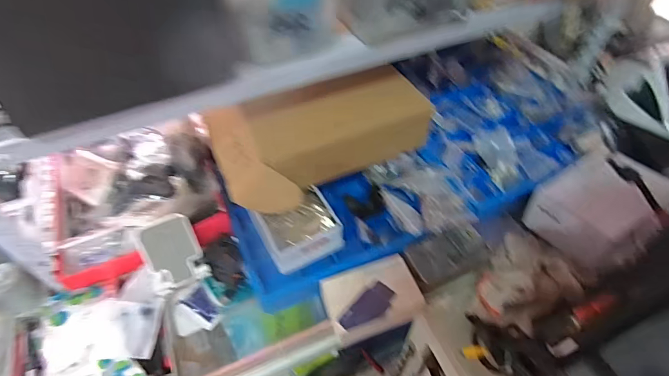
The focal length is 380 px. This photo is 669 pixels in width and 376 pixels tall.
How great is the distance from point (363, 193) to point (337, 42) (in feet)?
0.885

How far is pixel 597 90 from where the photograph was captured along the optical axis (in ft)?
2.234

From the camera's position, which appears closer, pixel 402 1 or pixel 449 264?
pixel 402 1

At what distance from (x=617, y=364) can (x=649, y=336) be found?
5.4 centimetres

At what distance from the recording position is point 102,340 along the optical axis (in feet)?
1.530

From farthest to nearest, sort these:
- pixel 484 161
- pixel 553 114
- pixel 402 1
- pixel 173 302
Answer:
pixel 553 114 > pixel 484 161 > pixel 173 302 > pixel 402 1

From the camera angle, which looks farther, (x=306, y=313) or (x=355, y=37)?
(x=306, y=313)

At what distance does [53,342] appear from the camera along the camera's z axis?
18.51 inches

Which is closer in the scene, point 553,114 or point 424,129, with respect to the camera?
point 424,129

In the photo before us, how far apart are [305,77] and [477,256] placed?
0.338 m

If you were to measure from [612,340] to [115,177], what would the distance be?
0.704m

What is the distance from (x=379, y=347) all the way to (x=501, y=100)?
0.553 m

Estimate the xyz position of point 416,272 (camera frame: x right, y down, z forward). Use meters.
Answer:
(0.113, 0.117, 0.529)

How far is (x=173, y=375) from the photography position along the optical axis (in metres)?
0.458

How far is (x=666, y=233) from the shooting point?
0.271 metres

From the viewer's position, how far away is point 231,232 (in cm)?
55.3

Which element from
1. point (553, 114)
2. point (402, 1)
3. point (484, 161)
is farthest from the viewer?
point (553, 114)

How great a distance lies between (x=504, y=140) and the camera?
2.153ft

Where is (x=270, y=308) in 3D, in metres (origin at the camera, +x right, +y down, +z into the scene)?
(-0.088, 0.166, 0.530)

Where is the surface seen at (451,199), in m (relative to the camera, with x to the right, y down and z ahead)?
(0.176, 0.018, 0.579)

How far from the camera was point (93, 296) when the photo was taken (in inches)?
20.08

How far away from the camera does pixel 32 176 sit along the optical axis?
0.602 meters

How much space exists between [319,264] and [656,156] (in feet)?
1.820
